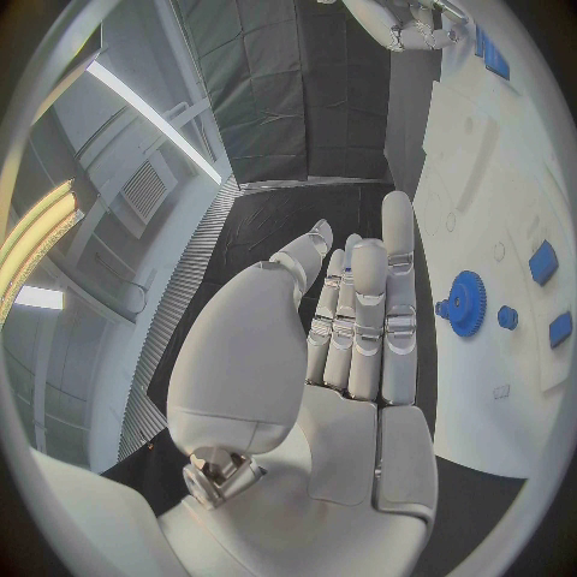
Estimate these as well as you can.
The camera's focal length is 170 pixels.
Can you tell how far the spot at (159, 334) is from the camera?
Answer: 1200 millimeters
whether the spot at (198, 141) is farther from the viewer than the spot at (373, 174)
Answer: Yes
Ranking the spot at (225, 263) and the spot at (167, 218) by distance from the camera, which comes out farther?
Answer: The spot at (167, 218)
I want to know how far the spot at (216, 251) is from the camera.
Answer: 1165 millimeters
